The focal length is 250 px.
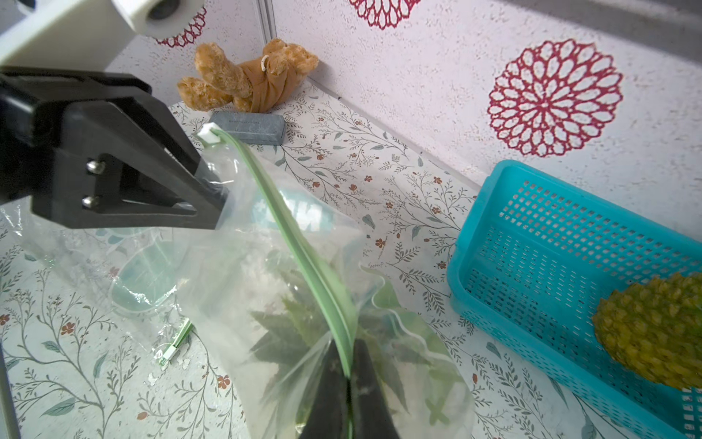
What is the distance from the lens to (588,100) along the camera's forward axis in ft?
1.177

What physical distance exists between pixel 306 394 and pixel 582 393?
0.401 m

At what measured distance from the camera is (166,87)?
66.3 cm

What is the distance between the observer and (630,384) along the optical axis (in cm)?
32.9

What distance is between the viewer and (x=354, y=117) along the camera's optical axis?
24.96 inches

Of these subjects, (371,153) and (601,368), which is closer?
(601,368)

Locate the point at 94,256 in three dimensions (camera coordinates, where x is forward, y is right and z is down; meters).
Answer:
(0.393, -0.407, 0.062)

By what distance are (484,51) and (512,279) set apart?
1.181ft

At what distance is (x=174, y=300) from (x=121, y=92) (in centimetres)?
31.7

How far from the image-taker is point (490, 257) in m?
0.427

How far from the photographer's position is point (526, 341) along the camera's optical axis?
25.7 cm

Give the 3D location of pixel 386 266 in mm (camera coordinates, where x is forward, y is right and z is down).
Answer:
(413, 64, 80)

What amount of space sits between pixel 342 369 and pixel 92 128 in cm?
14.2

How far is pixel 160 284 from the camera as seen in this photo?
0.373 meters

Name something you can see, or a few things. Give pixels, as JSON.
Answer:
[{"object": "green zip strip", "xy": [289, 235]}]

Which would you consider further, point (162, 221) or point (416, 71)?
point (416, 71)

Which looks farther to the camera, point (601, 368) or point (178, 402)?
point (601, 368)

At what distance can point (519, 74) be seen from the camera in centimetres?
39.9
